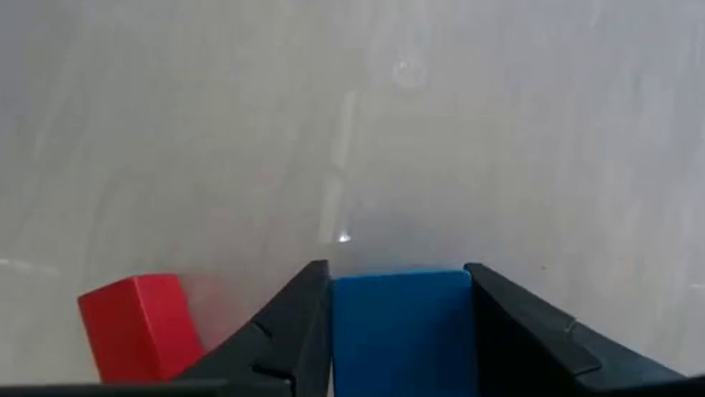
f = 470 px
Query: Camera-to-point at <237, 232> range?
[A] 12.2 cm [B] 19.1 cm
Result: [A] 12.2 cm
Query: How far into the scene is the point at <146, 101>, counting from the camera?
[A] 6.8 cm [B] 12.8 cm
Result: [B] 12.8 cm
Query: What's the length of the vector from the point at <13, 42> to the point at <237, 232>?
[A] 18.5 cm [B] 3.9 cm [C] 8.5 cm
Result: [C] 8.5 cm
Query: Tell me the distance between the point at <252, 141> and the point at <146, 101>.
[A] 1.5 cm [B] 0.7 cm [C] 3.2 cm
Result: [C] 3.2 cm
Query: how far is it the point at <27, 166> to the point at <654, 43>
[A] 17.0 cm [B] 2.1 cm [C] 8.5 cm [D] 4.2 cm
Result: [A] 17.0 cm
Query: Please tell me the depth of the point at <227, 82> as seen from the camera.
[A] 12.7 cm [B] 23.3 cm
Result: [A] 12.7 cm
